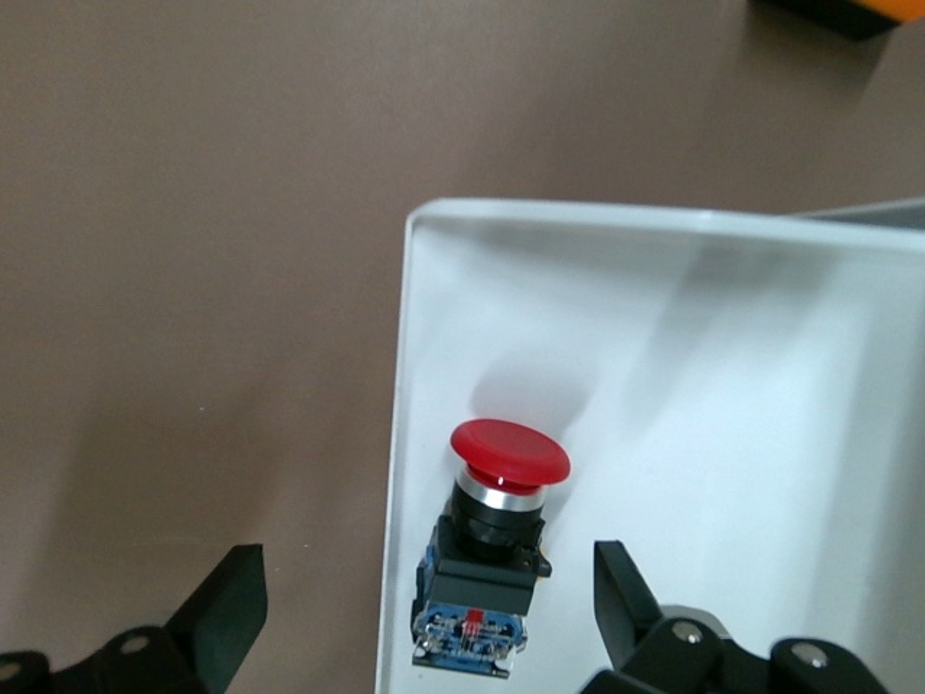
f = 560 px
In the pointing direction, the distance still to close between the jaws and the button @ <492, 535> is 1.6 centimeters.
